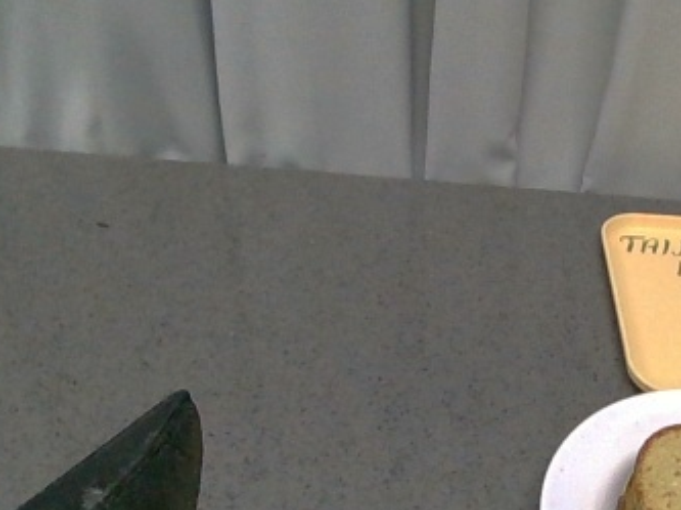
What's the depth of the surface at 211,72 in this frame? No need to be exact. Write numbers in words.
thirty inches

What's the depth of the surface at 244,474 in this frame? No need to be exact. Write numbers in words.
eighteen inches

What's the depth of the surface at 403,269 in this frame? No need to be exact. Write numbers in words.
twenty-five inches

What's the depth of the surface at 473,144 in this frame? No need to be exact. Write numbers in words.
twenty-eight inches

